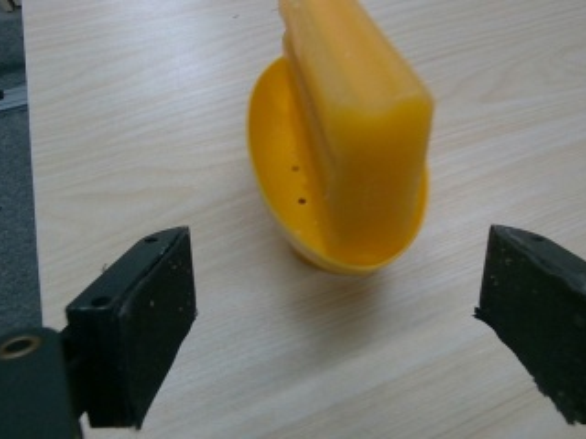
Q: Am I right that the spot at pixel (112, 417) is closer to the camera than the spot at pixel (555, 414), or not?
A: Yes.
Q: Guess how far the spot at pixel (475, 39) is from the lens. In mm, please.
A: 305
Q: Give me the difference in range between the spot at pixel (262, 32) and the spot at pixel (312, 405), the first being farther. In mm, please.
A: 132
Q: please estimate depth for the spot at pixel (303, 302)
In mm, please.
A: 196
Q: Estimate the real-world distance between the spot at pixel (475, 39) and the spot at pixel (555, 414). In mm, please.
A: 266
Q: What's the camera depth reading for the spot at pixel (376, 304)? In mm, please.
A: 196
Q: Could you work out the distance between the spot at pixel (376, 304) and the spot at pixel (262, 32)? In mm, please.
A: 225
